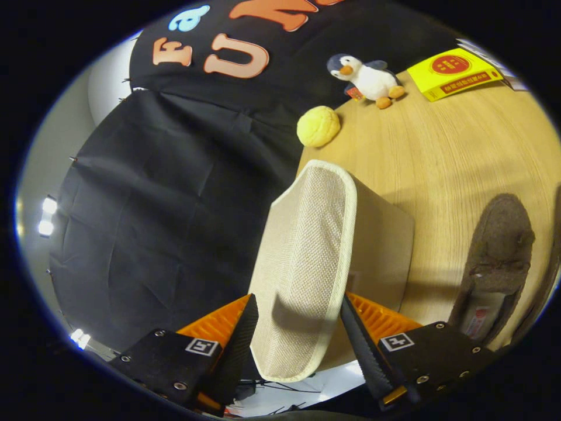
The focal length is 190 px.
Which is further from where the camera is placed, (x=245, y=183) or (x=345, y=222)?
(x=245, y=183)

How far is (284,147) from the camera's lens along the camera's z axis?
3.569 feet

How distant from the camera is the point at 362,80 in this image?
0.367 m

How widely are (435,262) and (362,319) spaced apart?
0.714 ft

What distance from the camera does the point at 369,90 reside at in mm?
381

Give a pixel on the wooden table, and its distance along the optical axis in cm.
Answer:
[441, 152], 24.2 cm

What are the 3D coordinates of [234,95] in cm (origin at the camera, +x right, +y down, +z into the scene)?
(-27.6, -75.0, 88.7)

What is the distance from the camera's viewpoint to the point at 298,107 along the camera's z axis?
0.886 meters

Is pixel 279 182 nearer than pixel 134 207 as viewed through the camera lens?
No

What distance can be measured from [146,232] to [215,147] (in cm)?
63.8

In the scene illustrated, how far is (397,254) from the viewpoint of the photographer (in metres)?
0.216

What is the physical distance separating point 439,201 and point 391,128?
0.254 meters

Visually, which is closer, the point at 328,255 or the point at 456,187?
the point at 328,255

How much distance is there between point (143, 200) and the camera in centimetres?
77.8

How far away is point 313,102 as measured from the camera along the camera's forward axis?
812mm

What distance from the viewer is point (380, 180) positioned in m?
0.372

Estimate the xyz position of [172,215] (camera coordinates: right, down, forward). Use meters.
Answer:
(-0.528, 0.022, 0.828)

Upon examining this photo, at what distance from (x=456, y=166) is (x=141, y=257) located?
113.0cm
